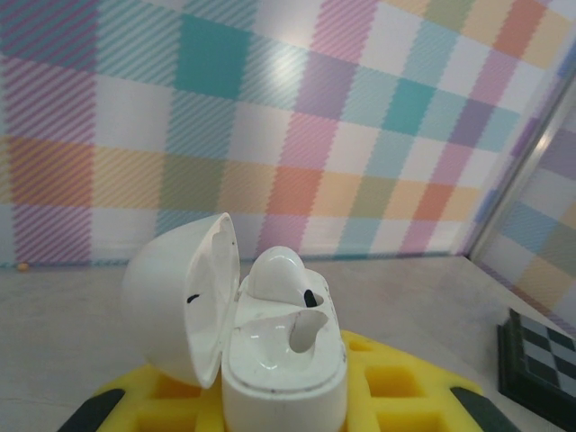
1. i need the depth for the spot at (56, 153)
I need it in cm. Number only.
43.1
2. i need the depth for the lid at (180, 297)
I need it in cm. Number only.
5.2
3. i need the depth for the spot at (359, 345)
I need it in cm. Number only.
7.6
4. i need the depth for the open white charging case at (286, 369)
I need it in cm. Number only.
5.4
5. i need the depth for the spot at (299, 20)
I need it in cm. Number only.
47.0
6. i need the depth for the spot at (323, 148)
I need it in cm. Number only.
58.5
